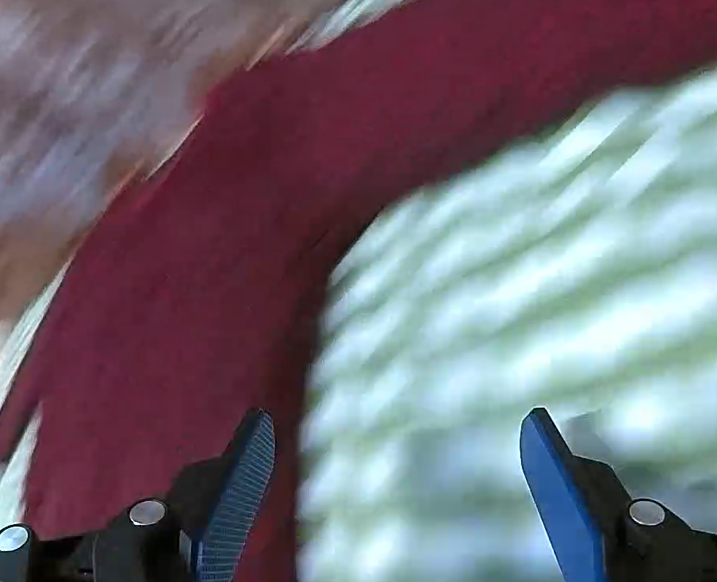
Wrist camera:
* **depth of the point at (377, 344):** 183 millimeters
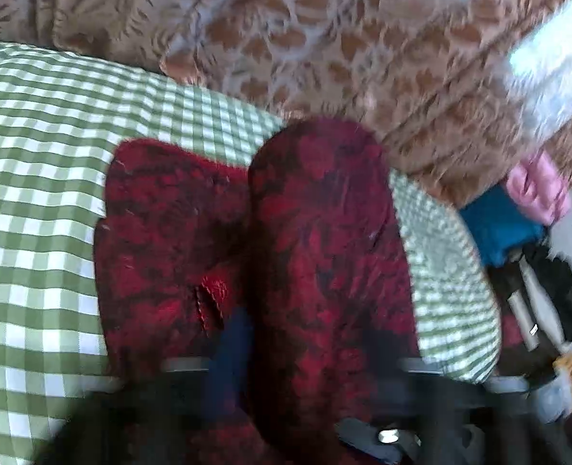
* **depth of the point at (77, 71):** 247 millimeters
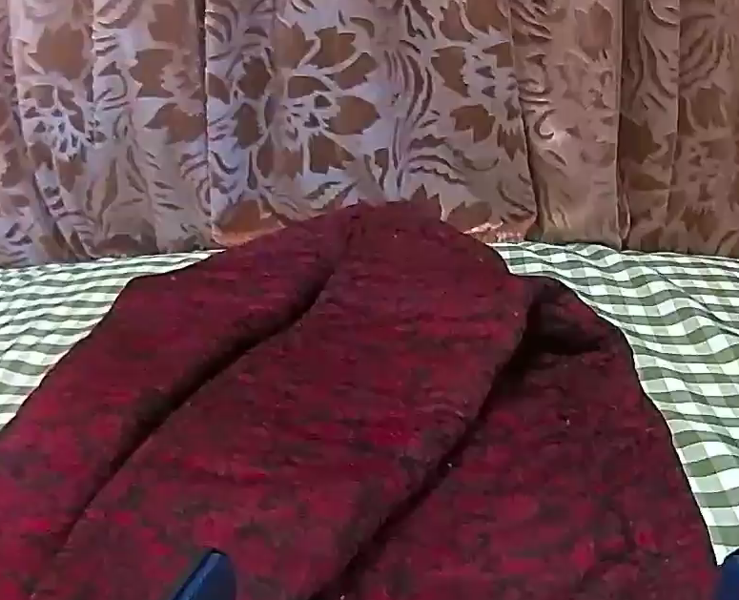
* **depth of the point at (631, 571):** 204 millimeters
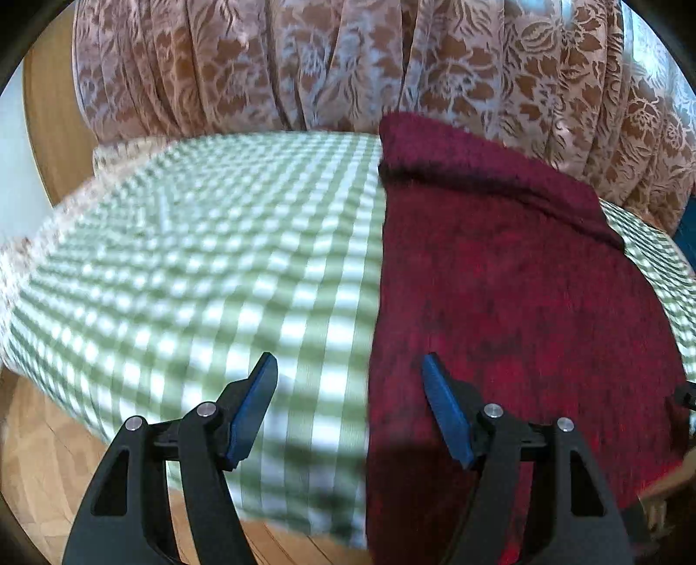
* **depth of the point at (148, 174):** 379 millimeters
